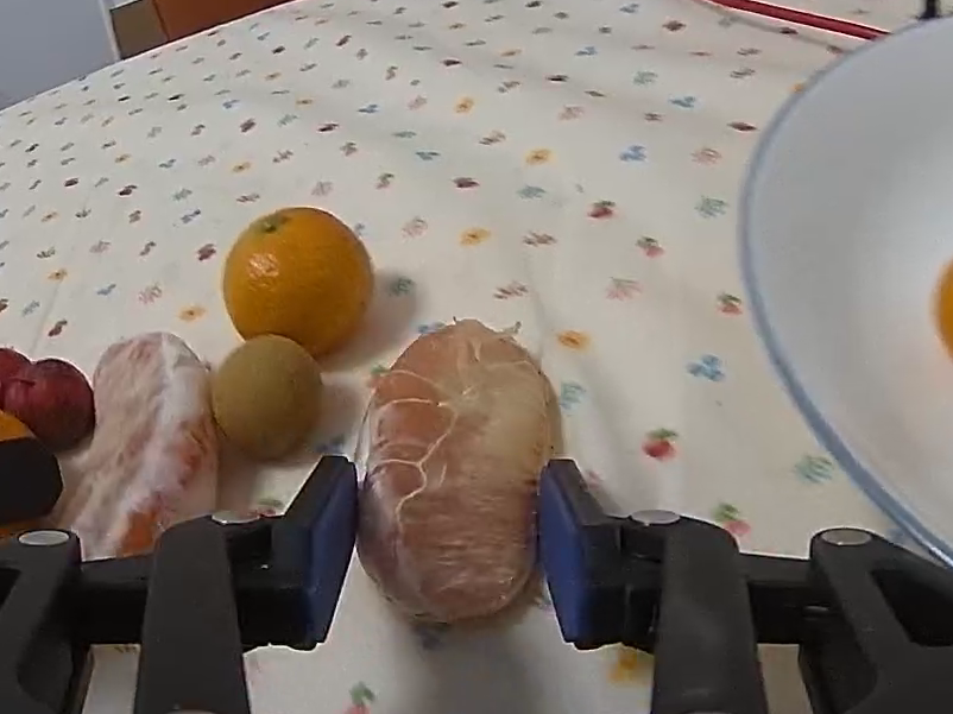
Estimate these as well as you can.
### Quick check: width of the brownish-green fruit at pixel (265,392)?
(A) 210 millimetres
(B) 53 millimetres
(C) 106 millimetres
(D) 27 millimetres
(D) 27 millimetres

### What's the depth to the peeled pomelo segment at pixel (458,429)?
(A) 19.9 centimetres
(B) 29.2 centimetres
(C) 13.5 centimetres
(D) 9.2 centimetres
(C) 13.5 centimetres

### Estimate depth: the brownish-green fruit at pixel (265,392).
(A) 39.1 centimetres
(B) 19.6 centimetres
(B) 19.6 centimetres

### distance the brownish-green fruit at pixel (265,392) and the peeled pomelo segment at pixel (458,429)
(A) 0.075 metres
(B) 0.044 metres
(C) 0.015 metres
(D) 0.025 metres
(A) 0.075 metres

